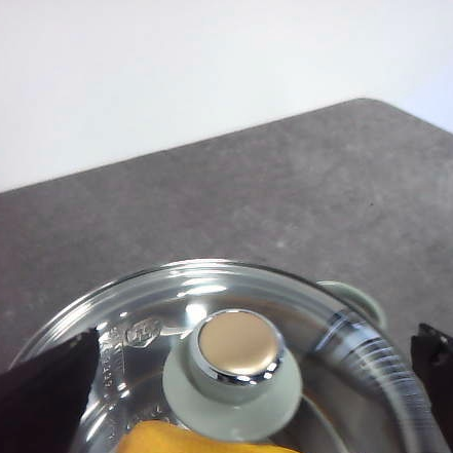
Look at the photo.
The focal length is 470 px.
fingertips → the lid at x=361, y=421:
229 millimeters
